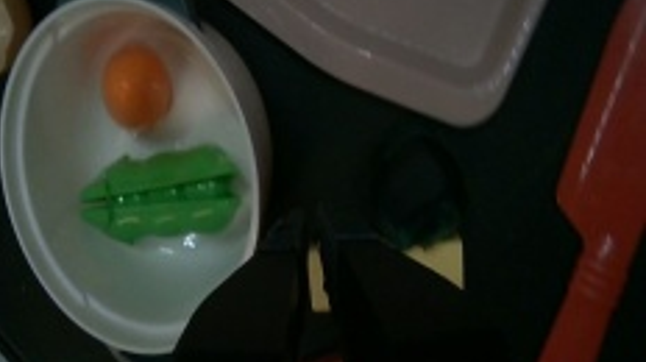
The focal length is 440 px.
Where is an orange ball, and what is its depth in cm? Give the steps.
Location: (135, 84)
Endpoints: (104, 87), (171, 87)
Apparent size = 171 - 104 = 67 px
True size ≈ 3.2 cm
Depth = focal length · true size / apparent size = 440 · 3.2 / 67 = 21.0 cm
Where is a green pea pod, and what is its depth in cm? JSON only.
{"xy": [168, 193], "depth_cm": 21.4}
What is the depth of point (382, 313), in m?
0.08
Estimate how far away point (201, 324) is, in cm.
8.1
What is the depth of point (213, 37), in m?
0.20
